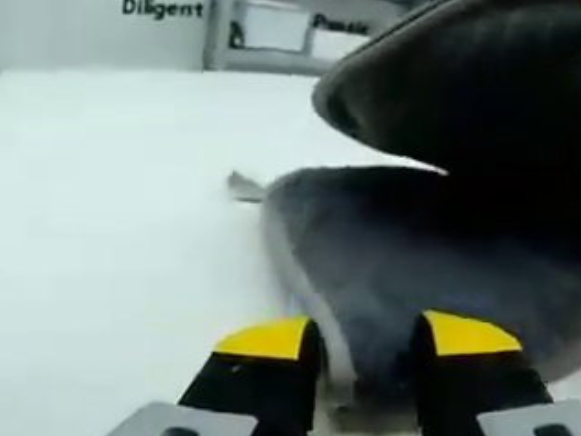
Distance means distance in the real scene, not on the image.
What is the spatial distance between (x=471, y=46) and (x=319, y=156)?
220 mm

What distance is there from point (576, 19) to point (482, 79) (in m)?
0.053

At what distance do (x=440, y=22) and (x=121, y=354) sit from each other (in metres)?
0.194

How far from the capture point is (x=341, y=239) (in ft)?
0.549

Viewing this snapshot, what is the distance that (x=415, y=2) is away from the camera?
2.512 meters

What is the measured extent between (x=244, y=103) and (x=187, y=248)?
1.266 feet

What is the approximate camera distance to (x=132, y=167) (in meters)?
0.295

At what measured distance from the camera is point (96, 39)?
77.99 inches

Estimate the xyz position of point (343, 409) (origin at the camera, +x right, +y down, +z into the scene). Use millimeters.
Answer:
(15, 63, 116)

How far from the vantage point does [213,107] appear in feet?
1.661

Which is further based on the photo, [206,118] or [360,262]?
[206,118]

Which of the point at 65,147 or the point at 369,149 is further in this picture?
the point at 369,149

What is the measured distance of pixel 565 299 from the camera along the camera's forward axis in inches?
5.18

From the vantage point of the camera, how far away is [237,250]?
0.210m

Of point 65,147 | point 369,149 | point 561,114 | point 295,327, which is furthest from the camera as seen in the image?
point 369,149

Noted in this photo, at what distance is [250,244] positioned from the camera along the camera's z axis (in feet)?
0.708

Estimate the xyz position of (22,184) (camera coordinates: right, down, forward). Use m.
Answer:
(-0.202, -0.014, 0.241)

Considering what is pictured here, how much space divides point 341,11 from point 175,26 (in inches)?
45.49

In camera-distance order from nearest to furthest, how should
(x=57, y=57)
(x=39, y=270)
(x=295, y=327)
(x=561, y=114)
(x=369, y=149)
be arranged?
(x=295, y=327) < (x=561, y=114) < (x=39, y=270) < (x=369, y=149) < (x=57, y=57)

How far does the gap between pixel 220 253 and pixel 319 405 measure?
106mm

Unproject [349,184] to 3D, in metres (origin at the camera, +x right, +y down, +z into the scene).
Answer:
(0.032, -0.018, 0.209)

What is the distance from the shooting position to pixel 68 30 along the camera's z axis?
1880 mm

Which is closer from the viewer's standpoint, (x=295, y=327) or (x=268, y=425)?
(x=268, y=425)
